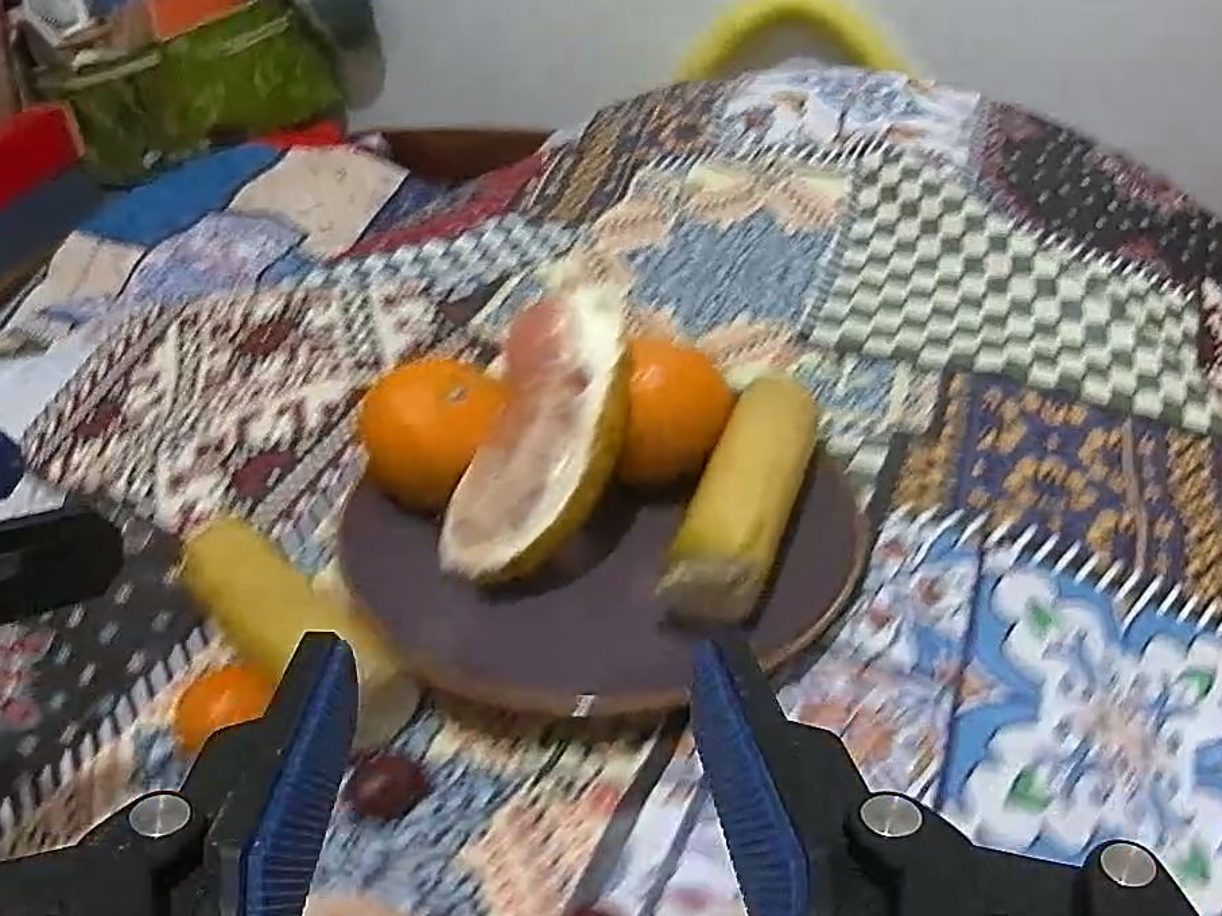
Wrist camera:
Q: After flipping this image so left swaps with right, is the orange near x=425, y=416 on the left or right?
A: Right.
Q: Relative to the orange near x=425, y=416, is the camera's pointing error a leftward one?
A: No.
